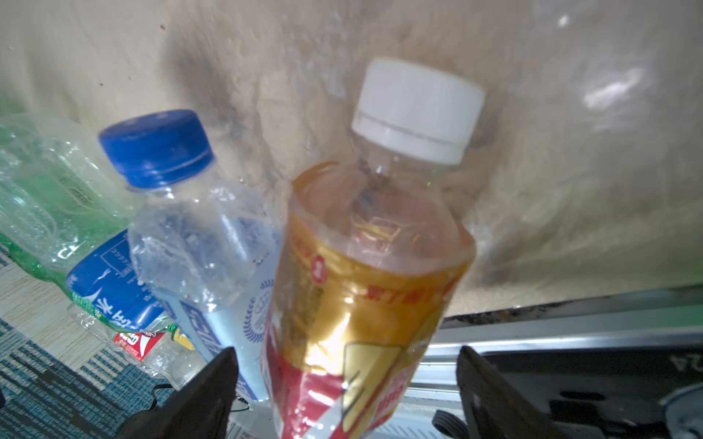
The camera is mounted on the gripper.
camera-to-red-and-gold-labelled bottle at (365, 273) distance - 5.8 cm
